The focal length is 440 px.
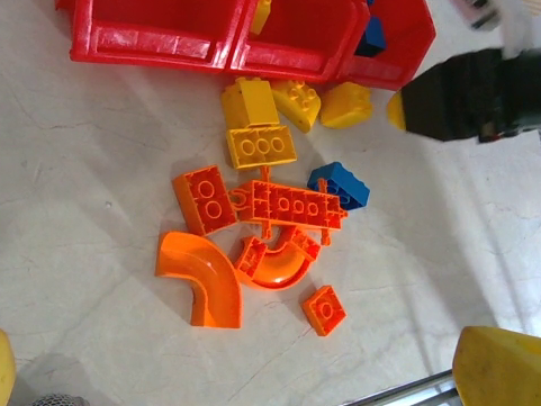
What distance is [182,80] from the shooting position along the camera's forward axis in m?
0.359

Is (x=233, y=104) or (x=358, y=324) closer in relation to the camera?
(x=233, y=104)

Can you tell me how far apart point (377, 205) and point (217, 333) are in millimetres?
229

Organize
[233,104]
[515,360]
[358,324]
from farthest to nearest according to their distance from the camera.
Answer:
[358,324] > [233,104] > [515,360]

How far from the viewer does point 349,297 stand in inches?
16.67

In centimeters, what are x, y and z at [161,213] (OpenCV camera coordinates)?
(-8.1, 0.7, 32.3)

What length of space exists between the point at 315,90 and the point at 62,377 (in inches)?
13.28

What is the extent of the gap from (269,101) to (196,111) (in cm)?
6.2

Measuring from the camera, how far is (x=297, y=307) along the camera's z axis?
0.384 metres

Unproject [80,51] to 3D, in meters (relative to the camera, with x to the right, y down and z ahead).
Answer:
(-0.124, -0.100, 0.275)

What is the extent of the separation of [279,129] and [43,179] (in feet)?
0.640

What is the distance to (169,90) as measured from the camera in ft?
1.145

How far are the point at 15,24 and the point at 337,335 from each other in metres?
0.359

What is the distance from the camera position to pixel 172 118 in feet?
1.133

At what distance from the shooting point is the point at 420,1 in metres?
0.468

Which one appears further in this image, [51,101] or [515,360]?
[51,101]

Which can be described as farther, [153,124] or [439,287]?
[439,287]

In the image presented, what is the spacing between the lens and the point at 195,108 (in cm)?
36.0

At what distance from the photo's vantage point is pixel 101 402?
0.273 m

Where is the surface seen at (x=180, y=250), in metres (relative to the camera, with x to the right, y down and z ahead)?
(-0.065, 0.034, 0.314)

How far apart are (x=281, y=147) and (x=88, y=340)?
212mm

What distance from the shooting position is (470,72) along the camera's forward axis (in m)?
0.329

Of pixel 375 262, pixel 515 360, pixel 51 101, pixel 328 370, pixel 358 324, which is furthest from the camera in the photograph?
pixel 375 262
